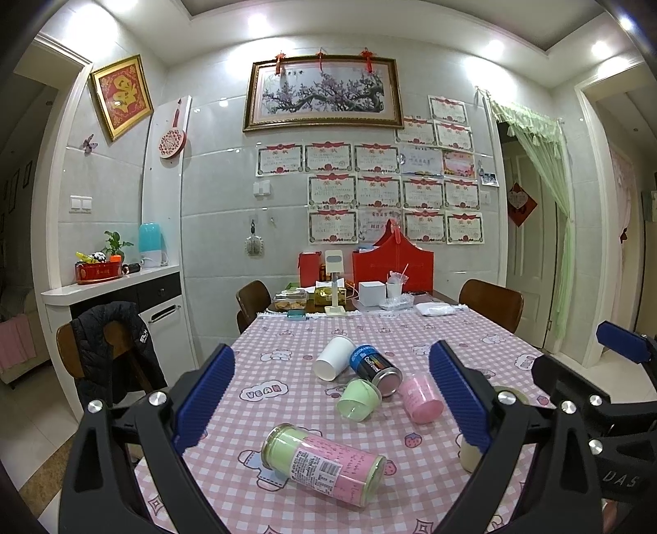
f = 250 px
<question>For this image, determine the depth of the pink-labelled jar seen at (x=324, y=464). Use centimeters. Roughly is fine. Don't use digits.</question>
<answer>twenty-one centimetres</answer>
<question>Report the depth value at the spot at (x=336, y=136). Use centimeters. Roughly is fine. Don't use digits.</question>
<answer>one hundred thirty-two centimetres</answer>
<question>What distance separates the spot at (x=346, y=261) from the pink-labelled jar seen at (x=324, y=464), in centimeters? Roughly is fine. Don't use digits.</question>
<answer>one hundred twenty-six centimetres</answer>
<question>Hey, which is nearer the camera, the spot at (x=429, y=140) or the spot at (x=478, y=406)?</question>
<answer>the spot at (x=478, y=406)</answer>
